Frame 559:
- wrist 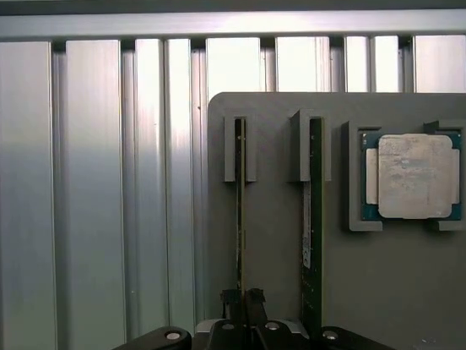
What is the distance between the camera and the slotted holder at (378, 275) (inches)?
about 7.1 inches
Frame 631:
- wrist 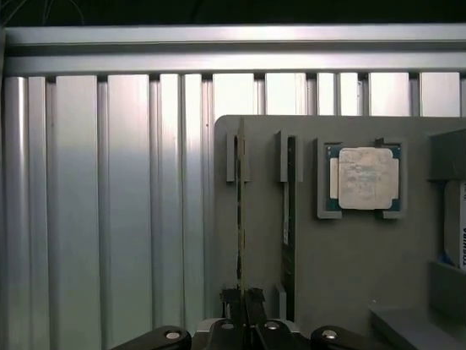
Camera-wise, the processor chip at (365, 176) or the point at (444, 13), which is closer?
the processor chip at (365, 176)
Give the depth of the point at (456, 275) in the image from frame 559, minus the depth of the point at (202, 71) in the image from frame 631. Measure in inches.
-2.8 inches
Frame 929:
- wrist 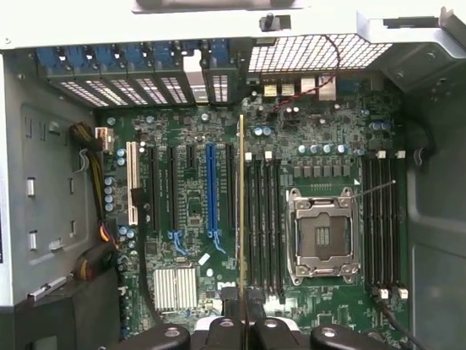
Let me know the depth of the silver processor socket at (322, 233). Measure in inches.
about 13.9 inches
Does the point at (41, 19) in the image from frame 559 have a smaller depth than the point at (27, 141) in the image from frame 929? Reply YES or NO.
YES
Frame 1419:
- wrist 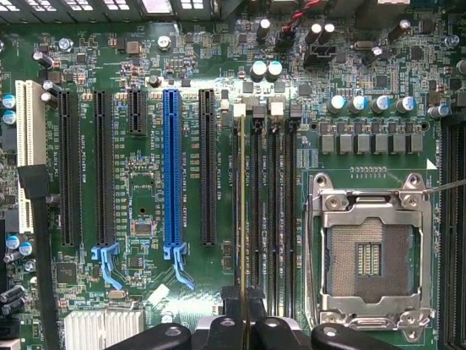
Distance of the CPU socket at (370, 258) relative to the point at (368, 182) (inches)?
about 1.8 inches
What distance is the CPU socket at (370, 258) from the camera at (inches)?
about 7.8 inches
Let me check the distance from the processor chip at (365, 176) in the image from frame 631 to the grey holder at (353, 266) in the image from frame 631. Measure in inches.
about 2.6 inches
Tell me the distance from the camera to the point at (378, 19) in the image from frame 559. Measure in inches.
about 7.7 inches
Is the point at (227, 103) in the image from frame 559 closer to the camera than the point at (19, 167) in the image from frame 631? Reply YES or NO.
YES
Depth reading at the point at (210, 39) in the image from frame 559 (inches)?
about 7.6 inches
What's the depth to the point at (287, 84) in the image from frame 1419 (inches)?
about 7.9 inches
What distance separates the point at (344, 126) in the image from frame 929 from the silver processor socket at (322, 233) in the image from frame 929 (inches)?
about 4.6 inches
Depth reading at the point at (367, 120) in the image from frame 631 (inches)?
about 9.8 inches
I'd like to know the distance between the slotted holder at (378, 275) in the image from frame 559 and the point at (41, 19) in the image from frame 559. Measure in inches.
about 9.4 inches
